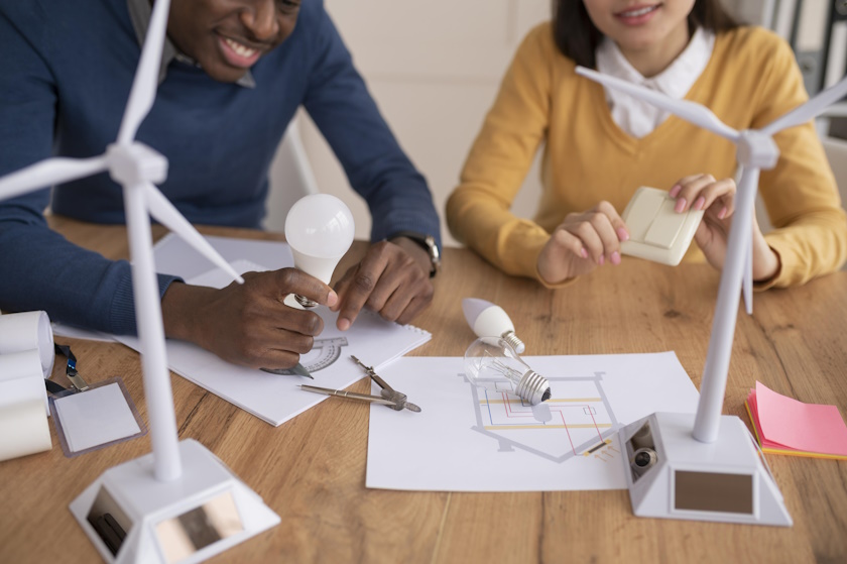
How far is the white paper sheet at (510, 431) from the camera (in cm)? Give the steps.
Endpoints: (369, 417), (696, 408)
Actual span ≈ 36.5 cm
Span in the image = √((696 − 369)² + (417 − 408)²) = 327 px
Focal length ≈ 720 px
Distance = focal length × actual span ÷ span in the image = 720 × 36.5 ÷ 327 = 80.4 cm
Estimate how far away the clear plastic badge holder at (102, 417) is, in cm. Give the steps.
Endpoints: (60, 434), (137, 412)
Actual span ≈ 8.9 cm
Span in the image = √((137 − 60)² + (434 − 412)²) = 80 px
Distance = focal length × actual span ÷ span in the image = 720 × 8.9 ÷ 80 = 80.1 cm
